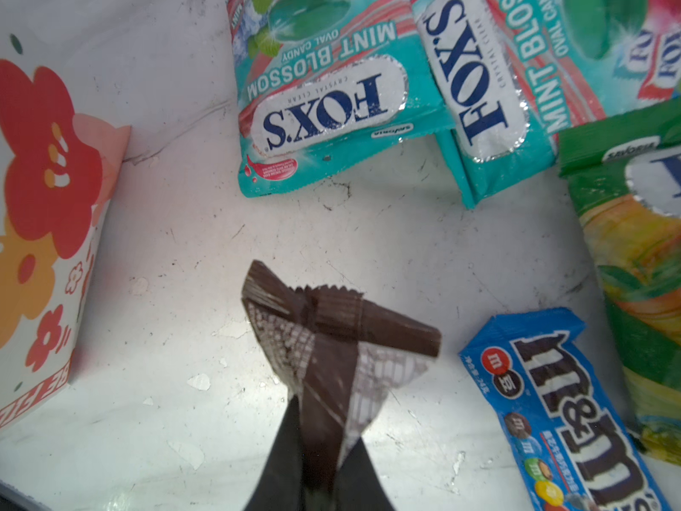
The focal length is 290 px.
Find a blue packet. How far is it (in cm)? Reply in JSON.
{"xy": [583, 469], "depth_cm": 13.2}
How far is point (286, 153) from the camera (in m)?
0.18
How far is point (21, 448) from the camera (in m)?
0.24
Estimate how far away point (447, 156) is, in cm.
16.0
